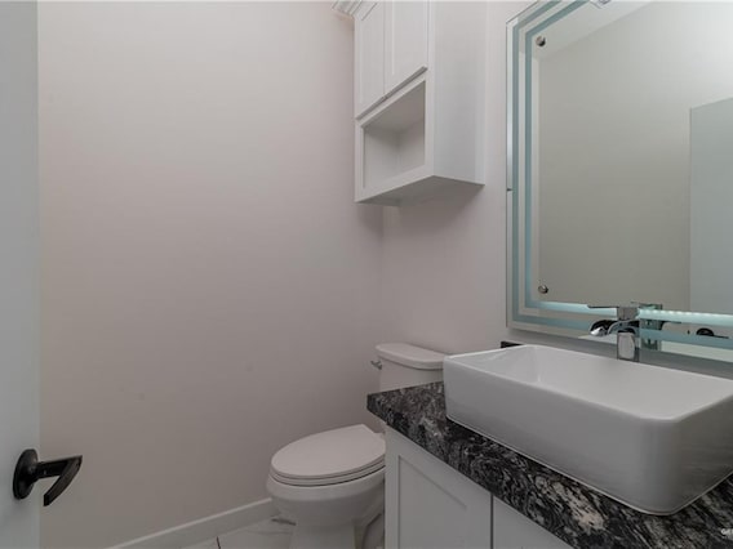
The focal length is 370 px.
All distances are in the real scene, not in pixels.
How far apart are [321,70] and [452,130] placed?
89 cm

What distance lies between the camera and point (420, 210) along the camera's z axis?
5.30ft

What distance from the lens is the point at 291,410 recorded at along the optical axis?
1.71 m

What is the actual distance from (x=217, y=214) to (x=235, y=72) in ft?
2.01

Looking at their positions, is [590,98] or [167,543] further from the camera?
[167,543]

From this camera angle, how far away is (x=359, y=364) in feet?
6.12

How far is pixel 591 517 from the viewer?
46 centimetres

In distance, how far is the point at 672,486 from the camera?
459mm

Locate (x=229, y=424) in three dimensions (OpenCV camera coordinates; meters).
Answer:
(-0.58, 0.64, 1.59)

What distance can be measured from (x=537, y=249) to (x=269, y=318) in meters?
1.14

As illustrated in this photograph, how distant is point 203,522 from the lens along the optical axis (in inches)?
60.1

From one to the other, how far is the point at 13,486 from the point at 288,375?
125cm

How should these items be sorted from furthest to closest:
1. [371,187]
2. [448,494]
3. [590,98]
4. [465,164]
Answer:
1. [371,187]
2. [465,164]
3. [590,98]
4. [448,494]

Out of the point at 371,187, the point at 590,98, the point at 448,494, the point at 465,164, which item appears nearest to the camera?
the point at 448,494

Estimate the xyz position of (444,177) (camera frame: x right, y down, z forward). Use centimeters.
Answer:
(26, -33, 122)

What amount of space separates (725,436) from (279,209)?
1579 mm

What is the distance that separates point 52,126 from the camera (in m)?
1.32

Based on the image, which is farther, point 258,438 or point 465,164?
point 258,438

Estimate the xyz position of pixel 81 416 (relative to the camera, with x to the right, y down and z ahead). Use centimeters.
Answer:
(-101, 51, 136)

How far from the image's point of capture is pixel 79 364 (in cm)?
135

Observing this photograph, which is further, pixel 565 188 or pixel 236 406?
pixel 236 406

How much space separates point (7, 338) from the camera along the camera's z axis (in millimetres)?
454

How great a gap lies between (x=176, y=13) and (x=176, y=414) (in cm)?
159
